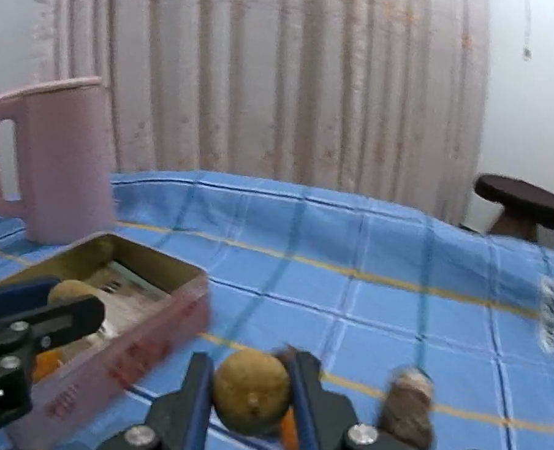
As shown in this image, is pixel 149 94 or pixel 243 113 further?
pixel 243 113

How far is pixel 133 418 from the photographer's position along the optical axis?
20.8 centimetres

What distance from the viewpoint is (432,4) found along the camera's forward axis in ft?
5.476

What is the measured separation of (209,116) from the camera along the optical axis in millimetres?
1226

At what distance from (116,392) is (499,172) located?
8.708 ft

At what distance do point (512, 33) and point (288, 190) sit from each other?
246.7 cm

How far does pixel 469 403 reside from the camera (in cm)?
23.4

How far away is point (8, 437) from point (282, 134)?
53.64 inches

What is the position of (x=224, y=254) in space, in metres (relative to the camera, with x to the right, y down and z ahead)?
(-0.061, 0.033, 0.432)

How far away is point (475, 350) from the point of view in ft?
0.957

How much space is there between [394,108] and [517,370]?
1658 millimetres

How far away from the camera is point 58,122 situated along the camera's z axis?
1.295ft

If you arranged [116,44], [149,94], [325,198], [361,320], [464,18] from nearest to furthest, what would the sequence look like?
[361,320], [325,198], [116,44], [149,94], [464,18]

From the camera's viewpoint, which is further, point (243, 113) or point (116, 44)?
point (243, 113)

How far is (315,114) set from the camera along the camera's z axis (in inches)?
57.10

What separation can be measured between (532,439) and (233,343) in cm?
25.2

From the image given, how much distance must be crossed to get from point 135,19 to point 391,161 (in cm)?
136.9

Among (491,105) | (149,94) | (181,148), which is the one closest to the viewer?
(149,94)

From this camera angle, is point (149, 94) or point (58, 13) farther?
point (149, 94)

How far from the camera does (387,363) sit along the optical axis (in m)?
0.276

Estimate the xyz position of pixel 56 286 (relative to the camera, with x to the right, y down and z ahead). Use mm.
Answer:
(-112, 29, 165)

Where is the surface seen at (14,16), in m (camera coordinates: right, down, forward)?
(-0.726, -0.639, 0.761)

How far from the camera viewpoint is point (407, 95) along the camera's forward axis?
1773 mm
